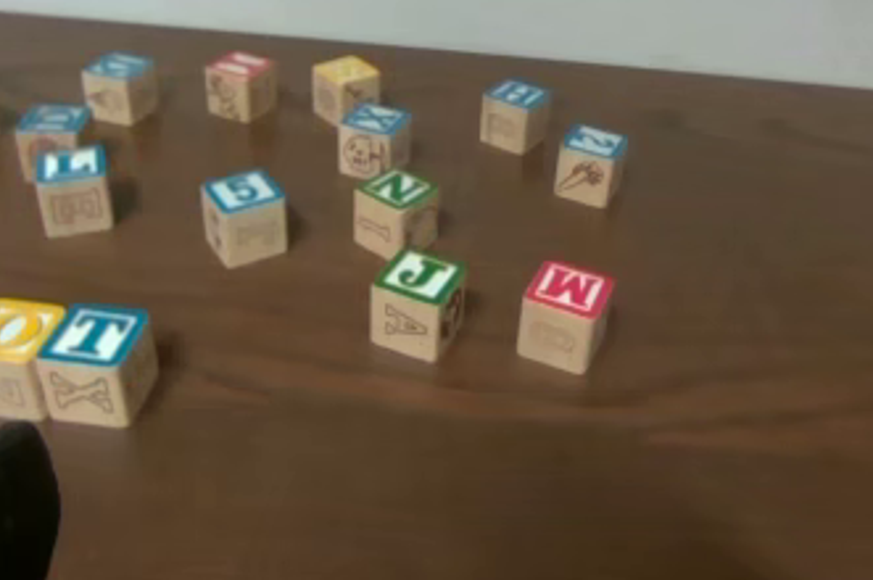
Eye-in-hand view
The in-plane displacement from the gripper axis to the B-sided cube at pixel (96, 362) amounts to 5.1 inches left and 4.2 inches down.
